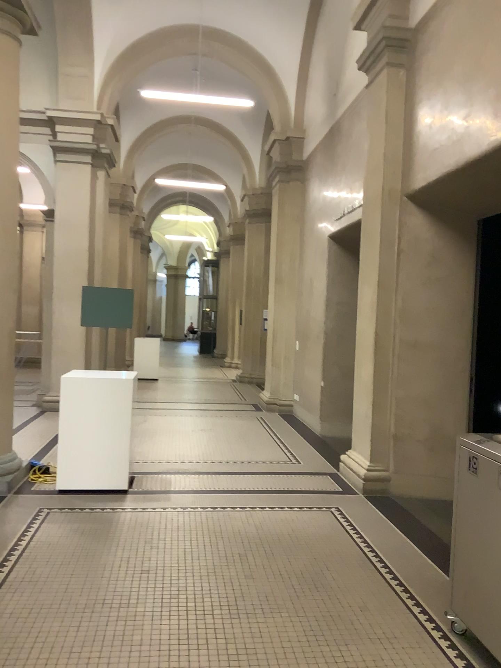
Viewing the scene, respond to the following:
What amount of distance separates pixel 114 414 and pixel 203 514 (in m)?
1.17

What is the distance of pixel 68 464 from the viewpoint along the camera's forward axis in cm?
482

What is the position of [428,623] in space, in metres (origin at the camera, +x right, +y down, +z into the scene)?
(0.92, 1.53, 2.88)

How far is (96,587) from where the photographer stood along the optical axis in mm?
3119

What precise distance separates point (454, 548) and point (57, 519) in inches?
110

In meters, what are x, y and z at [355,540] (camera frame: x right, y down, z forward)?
(0.75, 1.51, 3.94)

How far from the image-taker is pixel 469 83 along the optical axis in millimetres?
3951

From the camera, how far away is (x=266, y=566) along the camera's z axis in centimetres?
348

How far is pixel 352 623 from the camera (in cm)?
288

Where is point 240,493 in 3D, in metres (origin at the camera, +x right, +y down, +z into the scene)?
(-0.08, 1.46, 4.88)

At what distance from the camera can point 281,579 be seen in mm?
3316

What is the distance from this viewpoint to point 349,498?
15.9 feet

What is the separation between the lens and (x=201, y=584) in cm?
320

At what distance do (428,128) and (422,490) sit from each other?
3.14m

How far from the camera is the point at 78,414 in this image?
4.82 meters

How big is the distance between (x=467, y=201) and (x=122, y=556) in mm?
3716
